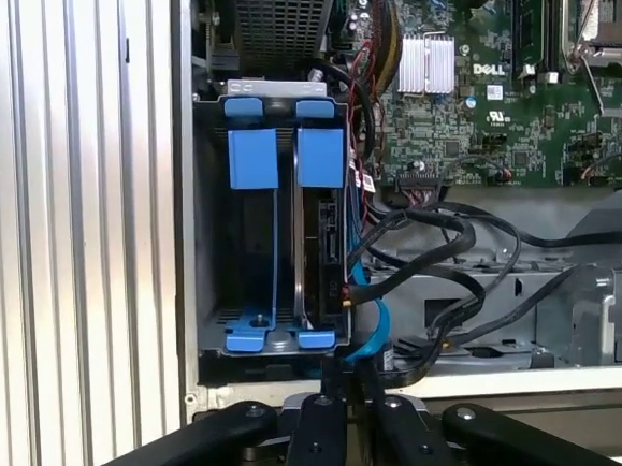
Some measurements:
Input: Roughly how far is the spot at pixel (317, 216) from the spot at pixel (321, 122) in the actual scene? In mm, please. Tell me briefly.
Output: roughly 42 mm
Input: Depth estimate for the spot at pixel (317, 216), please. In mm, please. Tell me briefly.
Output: About 197 mm from the camera.
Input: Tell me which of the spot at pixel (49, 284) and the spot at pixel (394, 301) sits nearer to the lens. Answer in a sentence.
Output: The nearer one is the spot at pixel (394, 301).
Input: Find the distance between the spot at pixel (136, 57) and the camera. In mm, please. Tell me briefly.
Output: Roughly 333 mm from the viewpoint.
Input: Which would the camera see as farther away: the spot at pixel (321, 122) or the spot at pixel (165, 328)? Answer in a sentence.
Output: The spot at pixel (165, 328) lies farther out.
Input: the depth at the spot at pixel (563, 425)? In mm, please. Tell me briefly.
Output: Close to 191 mm.
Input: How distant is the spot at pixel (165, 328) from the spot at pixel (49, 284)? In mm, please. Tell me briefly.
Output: Around 94 mm, point to point.
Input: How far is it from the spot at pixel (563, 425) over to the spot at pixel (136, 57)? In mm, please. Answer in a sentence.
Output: It's about 367 mm.
